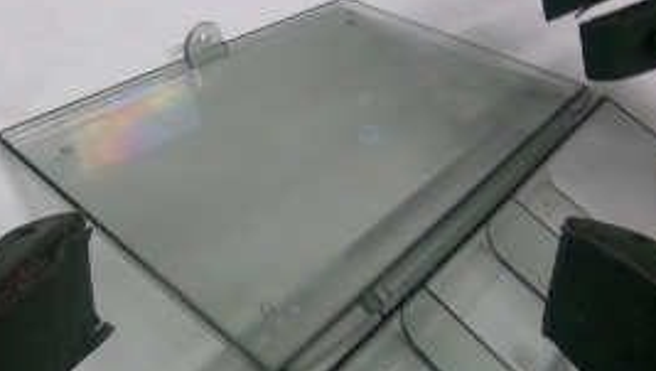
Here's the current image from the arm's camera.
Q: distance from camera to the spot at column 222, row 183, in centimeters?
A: 18.5 cm
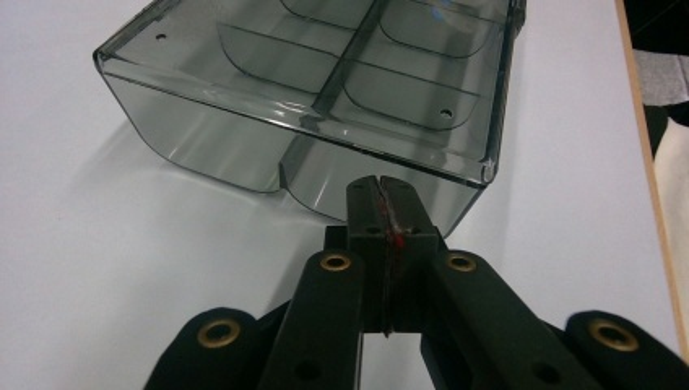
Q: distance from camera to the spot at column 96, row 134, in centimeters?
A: 15.0 cm
